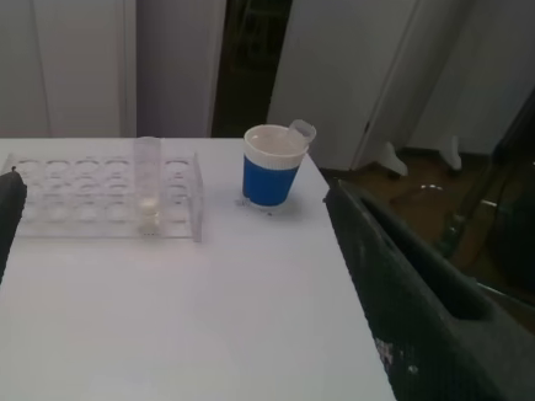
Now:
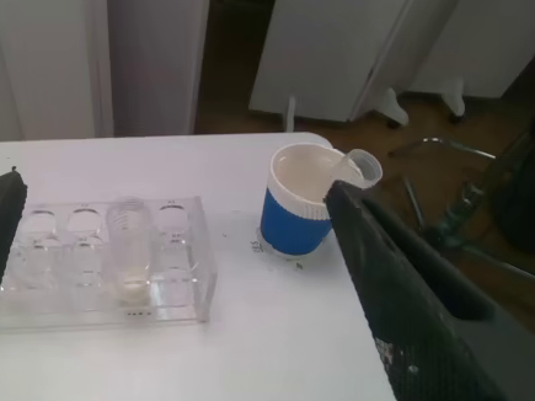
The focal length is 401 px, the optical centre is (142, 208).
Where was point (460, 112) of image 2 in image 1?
[457, 166]
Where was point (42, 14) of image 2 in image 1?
[83, 68]
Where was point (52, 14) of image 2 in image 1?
[91, 68]
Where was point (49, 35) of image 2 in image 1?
[88, 85]
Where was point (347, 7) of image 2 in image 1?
[340, 71]
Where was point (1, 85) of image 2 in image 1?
[43, 129]
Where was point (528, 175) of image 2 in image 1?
[515, 214]
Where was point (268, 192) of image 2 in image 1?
[245, 158]
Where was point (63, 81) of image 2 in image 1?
[96, 123]
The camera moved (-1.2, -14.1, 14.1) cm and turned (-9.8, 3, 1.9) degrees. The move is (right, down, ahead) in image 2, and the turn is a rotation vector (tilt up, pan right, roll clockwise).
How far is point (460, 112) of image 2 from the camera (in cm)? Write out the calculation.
Same point in image 1: (457, 166)
Lens distortion: small
Corrected for the turn = (457, 166) rotated by (9.8, -3, -1.9) degrees = (432, 88)
Parallax in x = 432 - 460 = -28 px
Pixels from centre = 432 - 142 = 290 px
Depth = (focal length × move right - pixels from centre × move ahead) / parallax = (401 × (-1.2) - 290 × 14.1) / (-28) = (-481.2 - 4089) / (-28) = -4570.2 / (-28) = 163.2 cm
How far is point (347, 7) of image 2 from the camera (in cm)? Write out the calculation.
Same point in image 1: (340, 71)
Lens distortion: small
Corrected for the turn = (340, 71) rotated by (9.8, -3, -1.9) degrees = (323, -13)
Parallax in x = 323 - 347 = -24 px
Pixels from centre = 323 - 142 = 181 px
Depth = (focal length × move right - pixels from centre × move ahead) / parallax = (401 × (-1.2) - 181 × 14.1) / (-24) = (-481.2 - 2552.1) / (-24) = -3033.3 / (-24) = 126.4 cm
